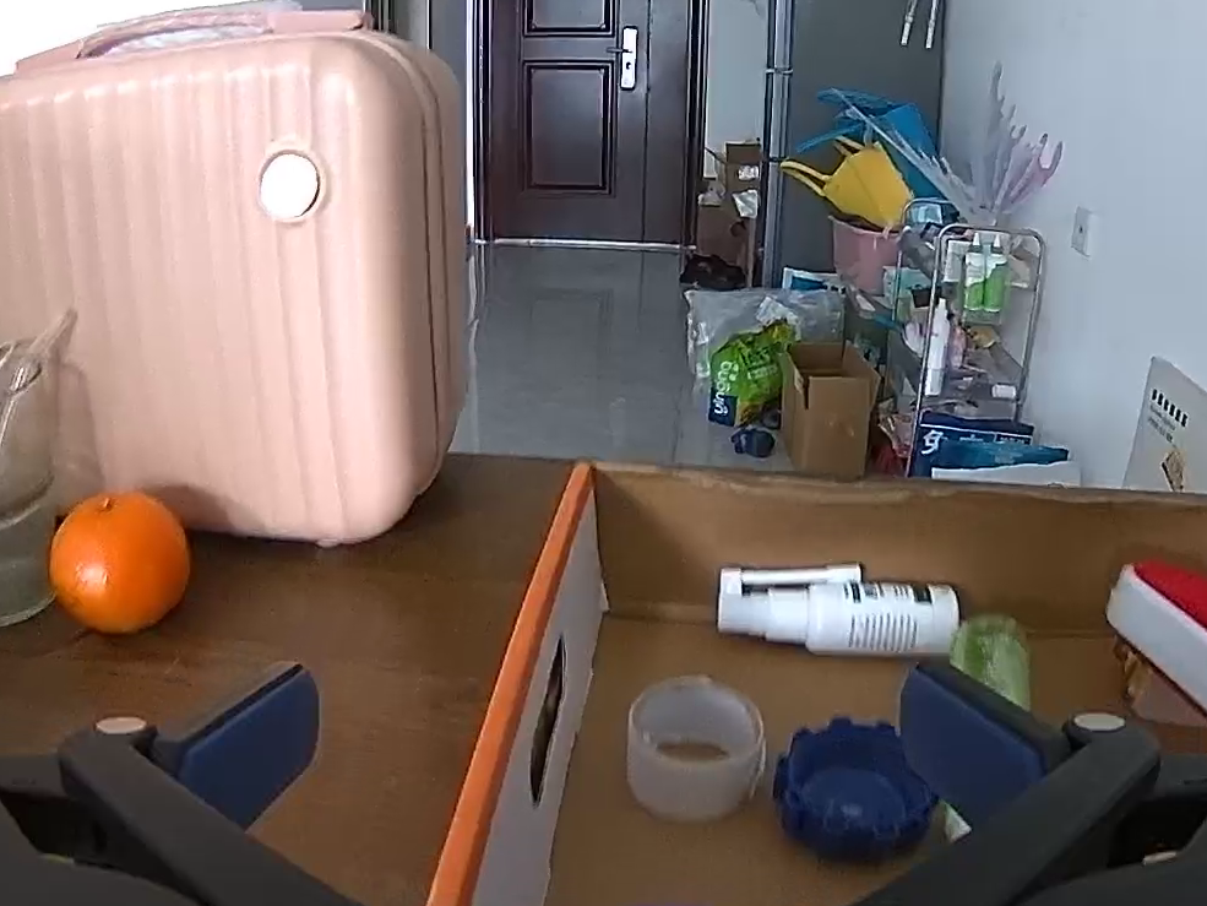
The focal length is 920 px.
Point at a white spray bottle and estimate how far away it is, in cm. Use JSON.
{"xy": [844, 606], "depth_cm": 35.0}
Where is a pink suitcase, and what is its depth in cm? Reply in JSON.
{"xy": [189, 291], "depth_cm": 36.3}
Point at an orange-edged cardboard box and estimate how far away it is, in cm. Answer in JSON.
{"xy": [571, 536], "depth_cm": 31.1}
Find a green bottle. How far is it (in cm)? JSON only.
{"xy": [991, 652], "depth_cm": 31.0}
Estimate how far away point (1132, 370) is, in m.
1.413
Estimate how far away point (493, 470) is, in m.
0.510
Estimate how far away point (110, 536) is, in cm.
34.0
